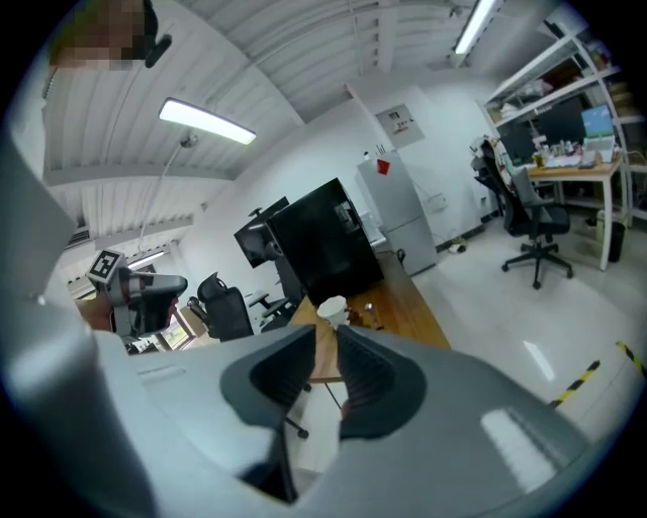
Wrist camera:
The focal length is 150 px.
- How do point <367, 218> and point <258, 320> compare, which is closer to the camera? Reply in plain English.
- Comparing how far point <367, 218> and point <258, 320> are from the camera, the nearer is point <367, 218>.
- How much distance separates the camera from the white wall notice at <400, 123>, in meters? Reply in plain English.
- The estimated depth of the white wall notice at <400, 123> from the camera is 1.54m.
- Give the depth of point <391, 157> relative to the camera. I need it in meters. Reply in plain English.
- Along the camera's viewing axis, point <391, 157> is 1.44m out.
